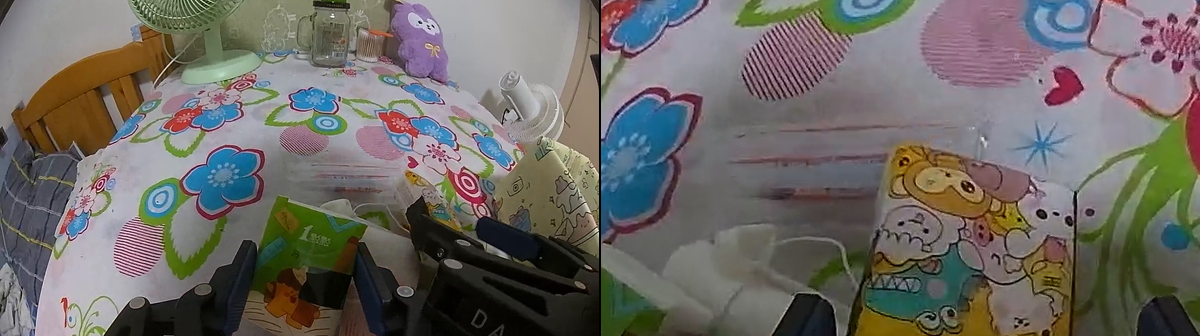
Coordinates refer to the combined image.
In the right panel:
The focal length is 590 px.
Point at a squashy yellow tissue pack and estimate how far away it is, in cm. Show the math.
Pixel: (966, 315)
Edge pixels: (860, 288), (1071, 334)
Size in the image = sqrt((1071 - 860)**2 + (334 - 288)**2) = 216 px
Actual size ~ 4.7 cm
Depth = focal length * actual size / size in the image = 590 * 4.7 / 216 = 12.8 cm
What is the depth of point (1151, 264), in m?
0.159
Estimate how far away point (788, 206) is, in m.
0.186
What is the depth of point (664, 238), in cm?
19.7
